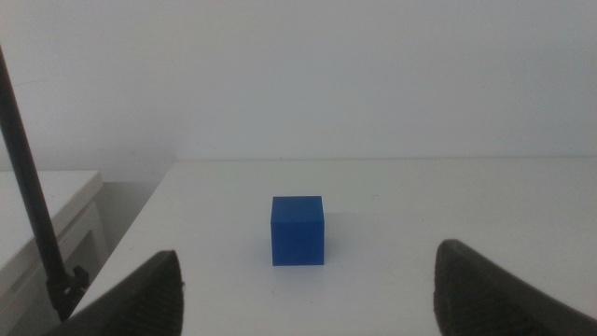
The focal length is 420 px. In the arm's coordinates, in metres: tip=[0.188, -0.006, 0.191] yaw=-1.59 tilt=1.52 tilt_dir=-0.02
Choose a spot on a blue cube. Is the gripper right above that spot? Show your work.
Blue cube: pixel (298, 230)
Where the gripper would land: below the picture
Offset right in the picture ≈ -0.005 m
Offset up in the picture ≈ 0.247 m
Picture right, in the arm's axes = (cos(yaw), sin(yaw)) = (cos(-1.59), sin(-1.59)) = (-0.019, -1.000)
Picture up, in the arm's axes = (-sin(yaw), cos(yaw)) = (1.000, -0.019)
Move = offset right × picture right + offset up × picture up = -0.005 × (-0.019, -1.000) + 0.247 × (1.000, -0.019) = (0.247, 0.000) m
Goal = tip + move = (0.188, -0.006) + (0.247, 0.000) = (0.435, -0.006) m
Distance to move = √(0.247² + 0.000²) = 0.247 m
Lined up (within 0.02 m)? 0.247 ≥ 0.02, so no
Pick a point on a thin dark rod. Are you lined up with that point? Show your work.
Thin dark rod: pixel (34, 187)
Where the gripper would land: below the picture
Offset right in the picture ≈ -0.271 m
Offset up in the picture ≈ 0.288 m
Picture right, in the arm's axes = (cos(yaw), sin(yaw)) = (cos(-1.59), sin(-1.59)) = (-0.019, -1.000)
Picture up, in the arm's axes = (-sin(yaw), cos(yaw)) = (1.000, -0.019)
Move = offset right × picture right + offset up × picture up = -0.271 × (-0.019, -1.000) + 0.288 × (1.000, -0.019) = (0.293, 0.266) m
Goal = tip + move = (0.188, -0.006) + (0.293, 0.266) = (0.481, 0.260) m
Distance to move = √(0.293² + 0.266²) = 0.396 m
Lined up (within 0.02 m)? 0.396 ≥ 0.02, so no
